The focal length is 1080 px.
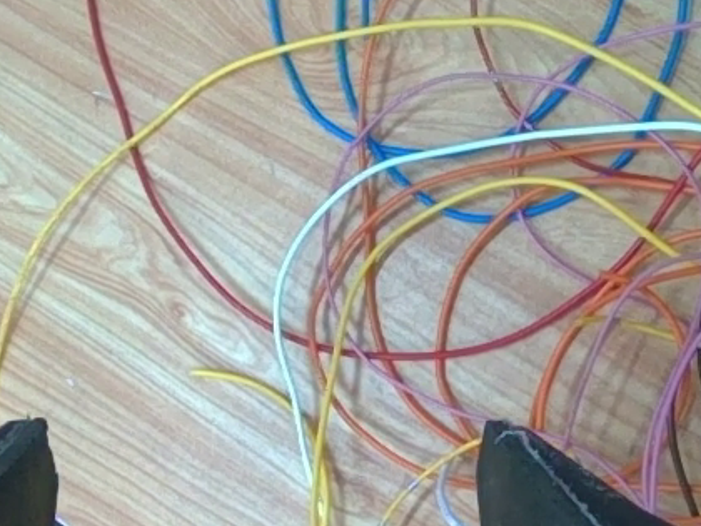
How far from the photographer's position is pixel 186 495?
0.302m

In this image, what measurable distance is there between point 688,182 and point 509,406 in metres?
0.069

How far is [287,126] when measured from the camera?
30.2 centimetres

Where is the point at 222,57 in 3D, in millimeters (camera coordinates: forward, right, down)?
(310, -37, -58)

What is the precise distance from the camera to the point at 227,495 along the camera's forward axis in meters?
0.298

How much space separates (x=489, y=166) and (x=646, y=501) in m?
0.090

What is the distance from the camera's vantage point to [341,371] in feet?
0.954

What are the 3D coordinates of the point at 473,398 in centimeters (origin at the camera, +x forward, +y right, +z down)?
(27.9, 3.1, 3.5)

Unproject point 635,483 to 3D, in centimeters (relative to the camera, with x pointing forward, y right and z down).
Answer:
(26.4, 6.8, 5.4)

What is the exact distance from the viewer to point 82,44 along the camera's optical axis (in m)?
0.325

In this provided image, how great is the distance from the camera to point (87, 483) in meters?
0.312

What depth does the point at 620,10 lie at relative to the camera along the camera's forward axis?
27.7 cm

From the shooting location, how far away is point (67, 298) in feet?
1.048

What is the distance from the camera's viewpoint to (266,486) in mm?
294

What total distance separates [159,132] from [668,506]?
172mm
